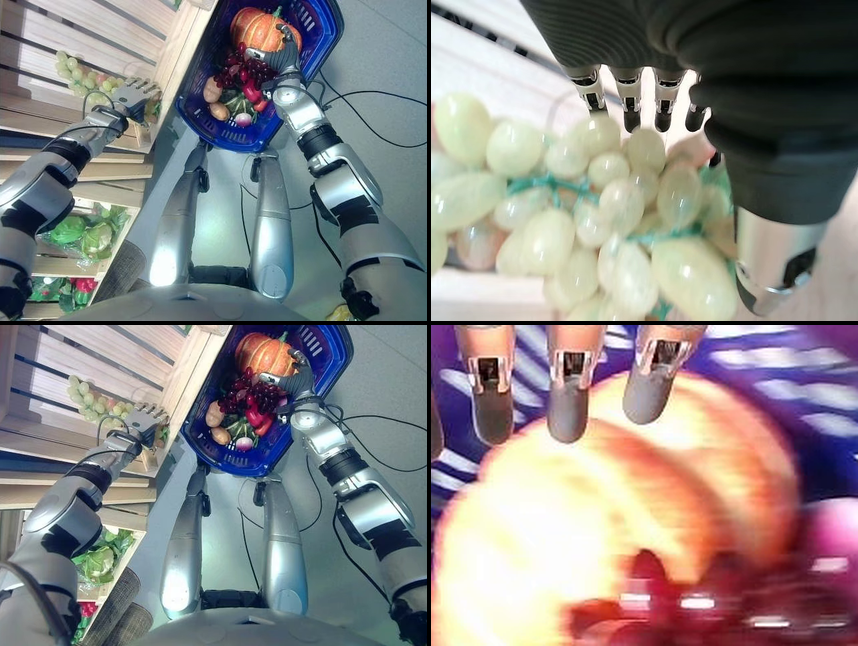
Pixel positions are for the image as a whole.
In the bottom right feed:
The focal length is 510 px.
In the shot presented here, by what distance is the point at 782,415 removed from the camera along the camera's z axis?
0.882 feet

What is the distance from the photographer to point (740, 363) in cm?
26.7

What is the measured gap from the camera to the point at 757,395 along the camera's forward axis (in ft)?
0.89

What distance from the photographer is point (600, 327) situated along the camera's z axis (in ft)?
0.42

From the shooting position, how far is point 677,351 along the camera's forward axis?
13.9 cm

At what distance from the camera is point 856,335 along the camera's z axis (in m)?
0.21

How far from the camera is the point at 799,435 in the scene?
0.27 meters

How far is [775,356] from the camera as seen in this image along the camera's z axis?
0.836 feet

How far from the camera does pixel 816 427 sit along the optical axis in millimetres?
265
